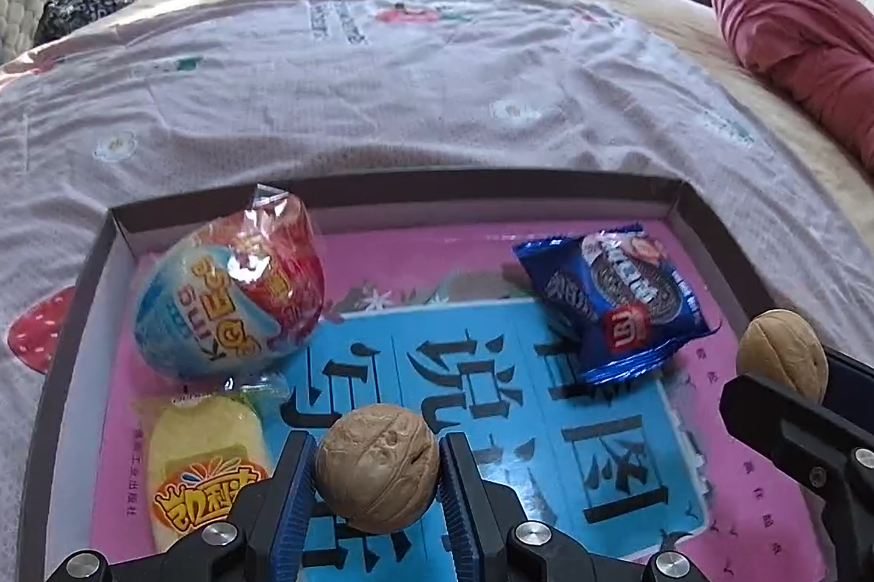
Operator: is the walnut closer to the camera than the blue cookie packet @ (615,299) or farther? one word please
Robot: closer
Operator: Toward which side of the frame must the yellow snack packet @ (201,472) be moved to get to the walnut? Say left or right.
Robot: right
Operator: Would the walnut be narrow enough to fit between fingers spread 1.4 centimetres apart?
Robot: nope
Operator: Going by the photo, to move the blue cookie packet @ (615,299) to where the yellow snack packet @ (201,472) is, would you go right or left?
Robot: left
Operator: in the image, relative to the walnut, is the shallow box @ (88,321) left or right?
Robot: left
